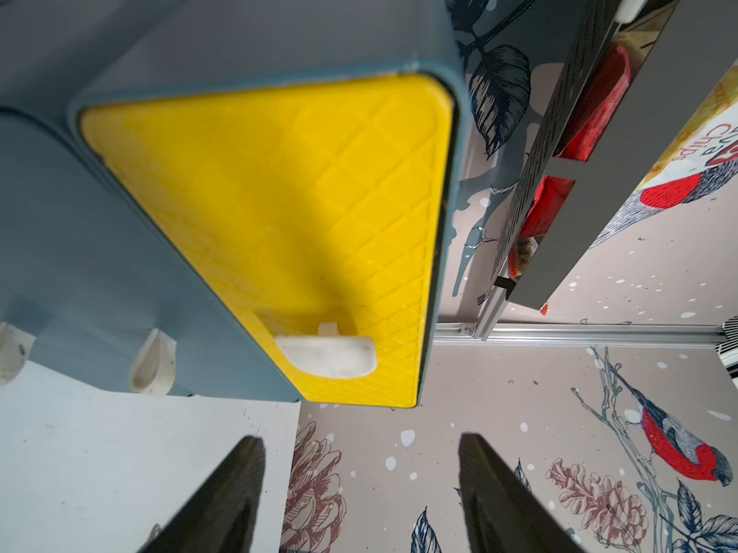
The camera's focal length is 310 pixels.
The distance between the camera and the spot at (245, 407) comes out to 438 millimetres.
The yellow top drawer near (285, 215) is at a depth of 72 millimetres.
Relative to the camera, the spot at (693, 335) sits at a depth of 735 millimetres.
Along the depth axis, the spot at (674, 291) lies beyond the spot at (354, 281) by 546 millimetres.
